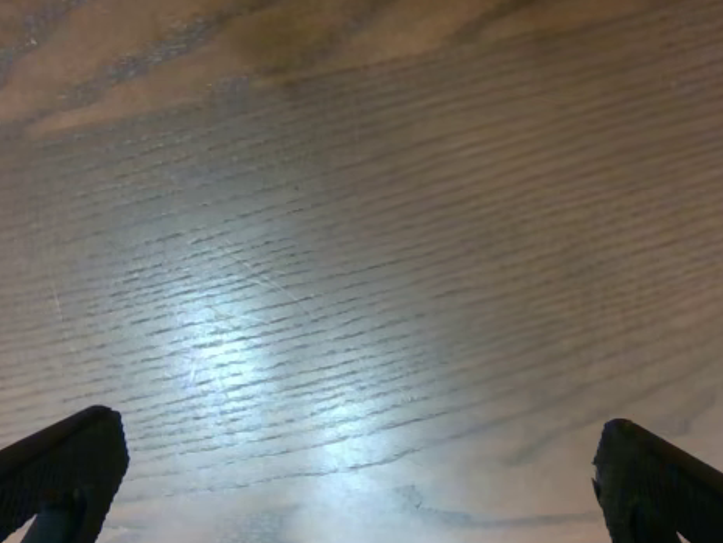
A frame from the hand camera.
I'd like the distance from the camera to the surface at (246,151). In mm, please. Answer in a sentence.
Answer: Looking through the camera, the surface at (246,151) is about 172 mm away.
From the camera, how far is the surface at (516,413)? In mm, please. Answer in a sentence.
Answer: Seen from the camera, the surface at (516,413) lies at a depth of 220 mm.
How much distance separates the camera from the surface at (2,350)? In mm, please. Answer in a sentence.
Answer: From the lens, the surface at (2,350) is about 198 mm away.
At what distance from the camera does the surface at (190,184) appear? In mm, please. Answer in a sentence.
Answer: The depth of the surface at (190,184) is 176 mm.
